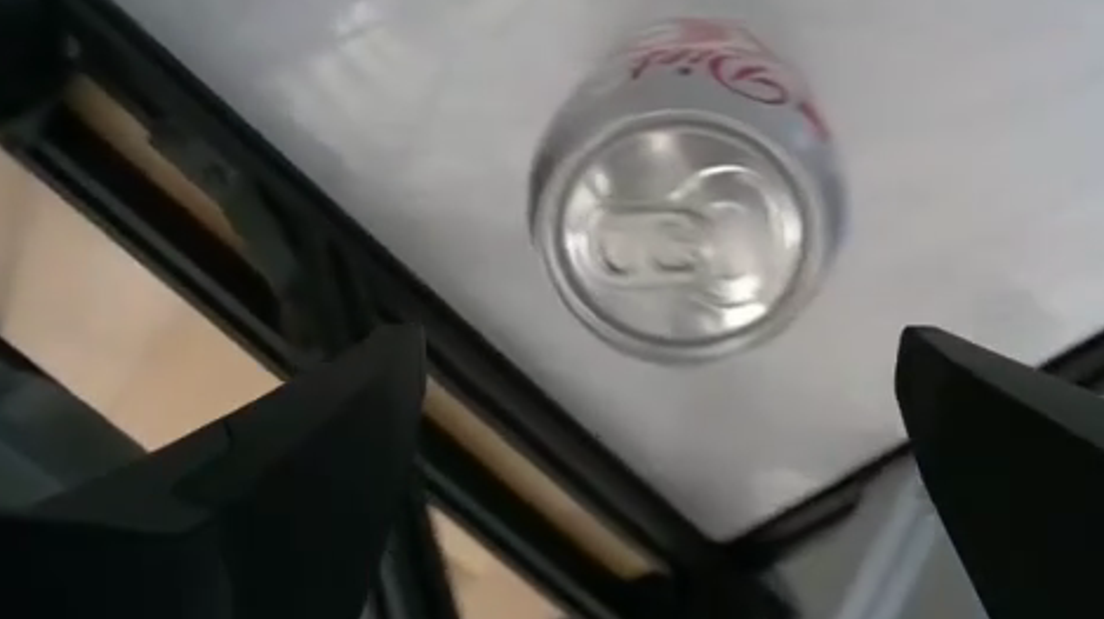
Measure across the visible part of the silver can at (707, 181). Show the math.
True span ≈ 6.2 cm
Edge pixels: (575, 314), (803, 86)
Apparent span = √((803 − 575)² + (314 − 86)²) = 322 px
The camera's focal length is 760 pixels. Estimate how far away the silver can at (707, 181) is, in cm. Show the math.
Depth = focal length × true span / apparent span = 760 × 6.2 / 322 = 14.6 cm
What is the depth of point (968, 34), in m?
0.236
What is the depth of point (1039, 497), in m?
0.075
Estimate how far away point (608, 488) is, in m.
0.323
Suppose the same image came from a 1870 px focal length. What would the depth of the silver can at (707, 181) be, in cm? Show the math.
Depth = focal length × true span / apparent span = 1870 × 6.2 / 322 = 36.0 cm
